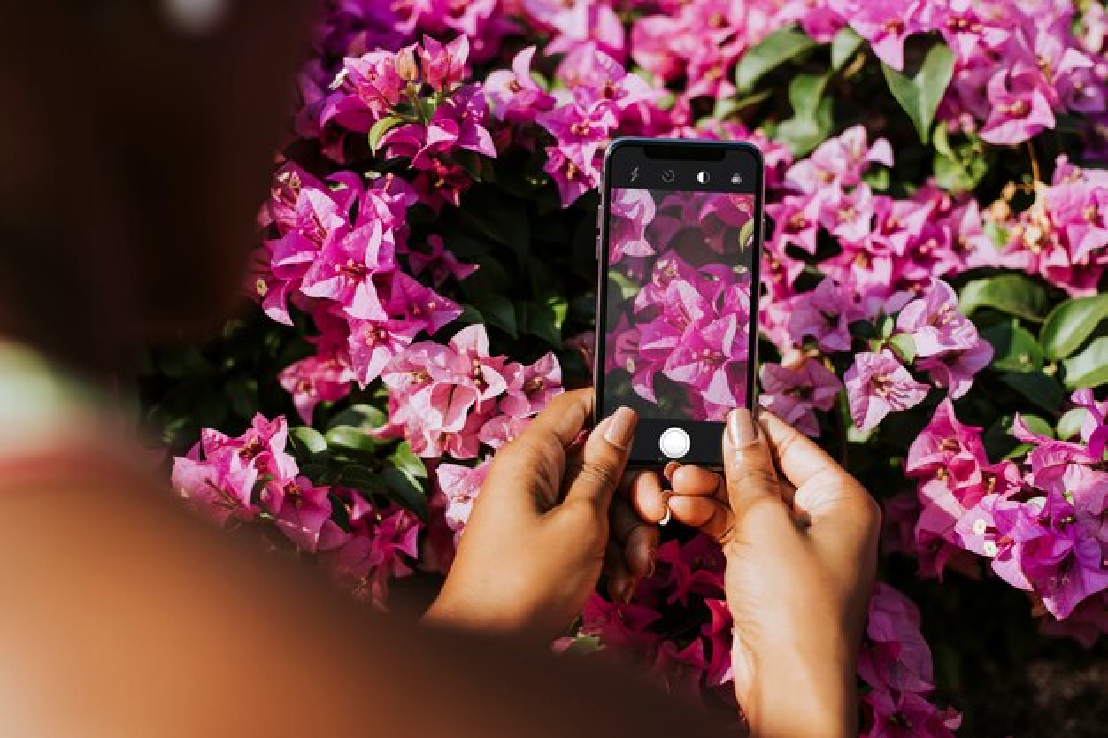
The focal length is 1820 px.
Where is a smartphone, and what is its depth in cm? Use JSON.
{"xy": [678, 291], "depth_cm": 81.0}
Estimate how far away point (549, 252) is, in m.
0.905
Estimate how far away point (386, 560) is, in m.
0.829
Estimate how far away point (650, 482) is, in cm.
79.5
